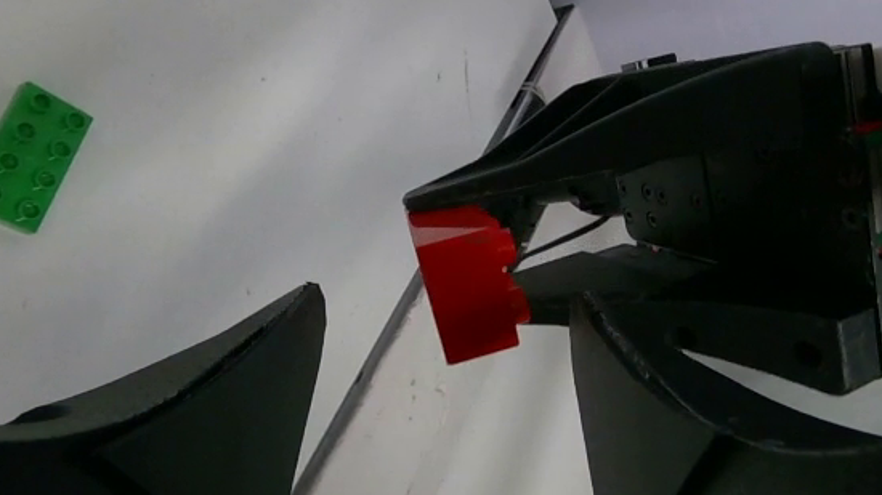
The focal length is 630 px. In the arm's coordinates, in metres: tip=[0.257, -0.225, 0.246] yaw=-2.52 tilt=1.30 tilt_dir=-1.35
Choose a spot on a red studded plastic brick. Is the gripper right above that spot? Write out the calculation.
Red studded plastic brick: pixel (465, 252)
Spot straight below the gripper: (34, 322)
Gap right in the picture ≈ 0.005 m
Gap up in the picture ≈ 0.012 m
Picture right, in the arm's axes = (cos(yaw), sin(yaw)) = (cos(-2.52), sin(-2.52)) = (-0.813, -0.582)
Picture up, in the arm's axes = (-sin(yaw), cos(yaw)) = (0.582, -0.813)
Move = gap right × picture right + gap up × picture up = 0.005 × (-0.813, -0.582) + 0.012 × (0.582, -0.813) = (0.003, -0.013) m
New position = tip + move = (0.257, -0.225) + (0.003, -0.013) = (0.260, -0.238) m
Distance to move = √(0.003² + (-0.013)²) = 0.013 m
Lined up (within 0.02 m)? 0.013 < 0.02, so yes
